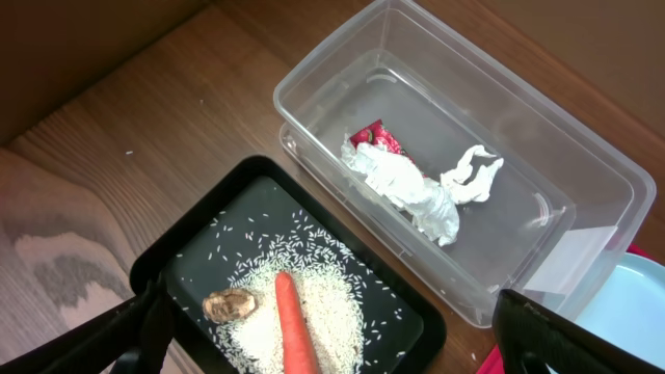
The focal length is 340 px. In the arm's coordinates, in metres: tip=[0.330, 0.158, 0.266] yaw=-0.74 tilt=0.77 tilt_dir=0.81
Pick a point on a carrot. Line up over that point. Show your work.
Carrot: at (294, 346)
Spot straight below the gripper: (326, 301)
Error right in the image ~ -0.030 m
Error up in the image ~ -0.041 m
Image right, in the arm's axes = (cos(yaw), sin(yaw)) = (cos(-0.74), sin(-0.74)) = (0.738, -0.674)
Image up, in the arm's axes = (-sin(yaw), cos(yaw)) = (0.674, 0.738)
Move = error right * image right + error up * image up = -0.030 * (0.738, -0.674) + (-0.041) * (0.674, 0.738) = (-0.050, -0.010) m
Target = tip + move = (0.330, 0.158) + (-0.050, -0.010) = (0.280, 0.148) m
Length of the move = sqrt((-0.050)**2 + (-0.010)**2) = 0.051 m
Lined up already (within 0.02 m)? 0.051 >= 0.02, so no
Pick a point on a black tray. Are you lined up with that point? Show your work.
Black tray: at (257, 191)
Spot straight below the gripper: (326, 301)
Error right in the image ~ -0.082 m
Error up in the image ~ 0.120 m
Image right, in the arm's axes = (cos(yaw), sin(yaw)) = (cos(-0.74), sin(-0.74)) = (0.738, -0.674)
Image up, in the arm's axes = (-sin(yaw), cos(yaw)) = (0.674, 0.738)
Move = error right * image right + error up * image up = -0.082 * (0.738, -0.674) + 0.120 * (0.674, 0.738) = (0.020, 0.144) m
Target = tip + move = (0.330, 0.158) + (0.020, 0.144) = (0.350, 0.302) m
Length of the move = sqrt(0.020**2 + 0.144**2) = 0.145 m
Lined up (within 0.02 m)? 0.145 >= 0.02, so no
